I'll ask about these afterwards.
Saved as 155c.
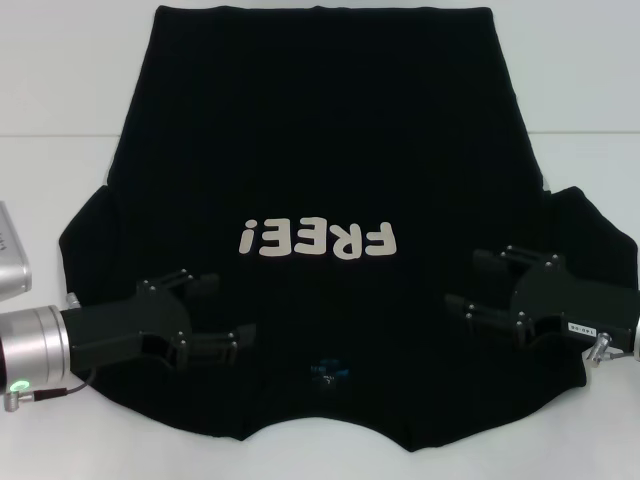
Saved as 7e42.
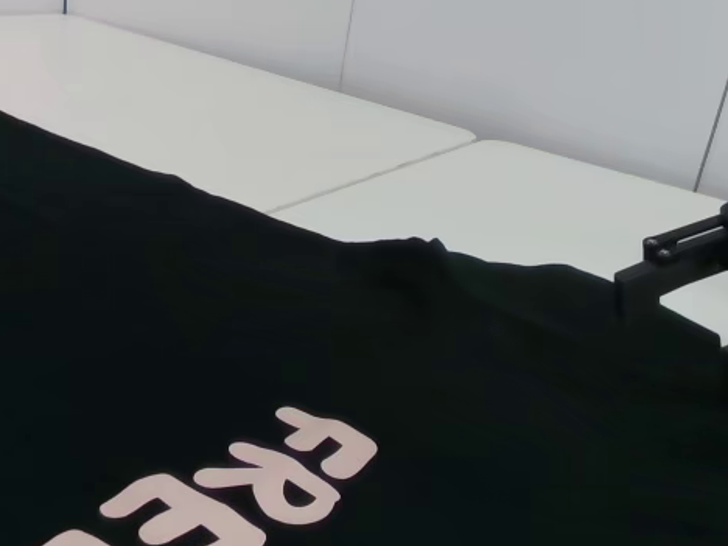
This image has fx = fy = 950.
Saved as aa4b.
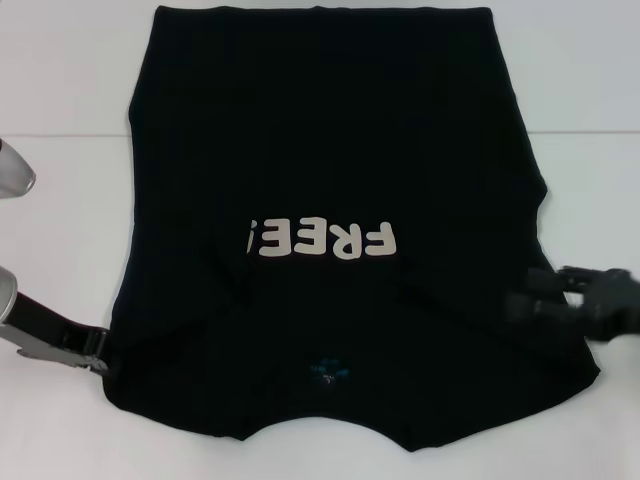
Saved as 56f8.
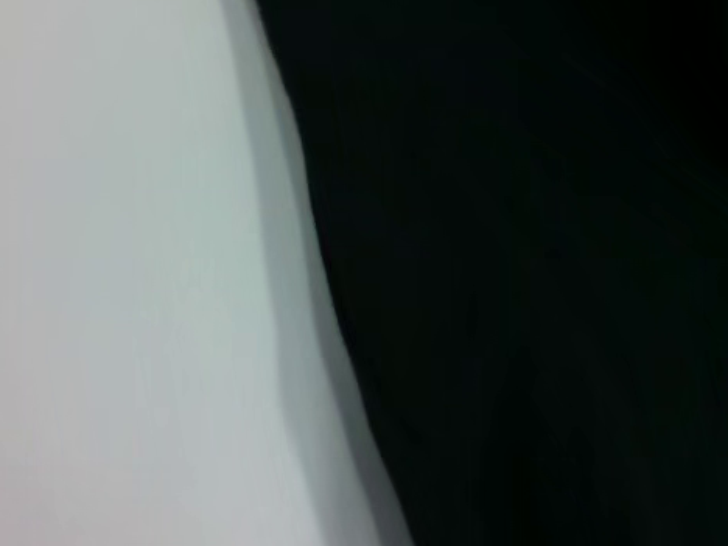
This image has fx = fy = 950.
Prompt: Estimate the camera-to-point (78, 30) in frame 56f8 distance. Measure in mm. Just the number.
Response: 194

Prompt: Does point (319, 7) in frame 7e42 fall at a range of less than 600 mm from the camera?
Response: no

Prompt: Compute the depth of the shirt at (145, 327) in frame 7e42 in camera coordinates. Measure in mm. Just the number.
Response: 431

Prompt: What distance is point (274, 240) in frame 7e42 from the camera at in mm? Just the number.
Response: 547

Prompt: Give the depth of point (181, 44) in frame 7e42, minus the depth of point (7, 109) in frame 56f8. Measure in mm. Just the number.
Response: 820

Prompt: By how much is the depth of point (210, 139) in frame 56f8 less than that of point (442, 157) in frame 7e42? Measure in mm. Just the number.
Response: 585

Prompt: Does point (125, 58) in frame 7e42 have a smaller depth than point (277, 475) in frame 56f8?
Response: no

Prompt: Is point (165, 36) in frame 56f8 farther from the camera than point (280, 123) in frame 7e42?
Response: no

